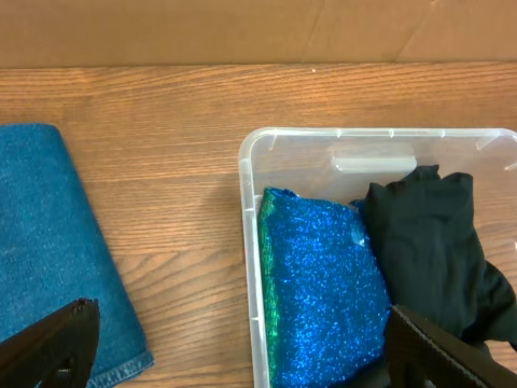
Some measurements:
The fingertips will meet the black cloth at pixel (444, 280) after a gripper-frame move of 191 millimeters right, 143 millimeters down and 186 millimeters forward.
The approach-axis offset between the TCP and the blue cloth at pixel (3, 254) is 188 millimeters.
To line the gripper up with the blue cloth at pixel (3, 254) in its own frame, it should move 215 millimeters left and 115 millimeters down.
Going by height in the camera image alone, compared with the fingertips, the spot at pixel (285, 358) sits lower.
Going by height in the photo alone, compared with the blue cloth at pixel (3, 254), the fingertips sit lower.
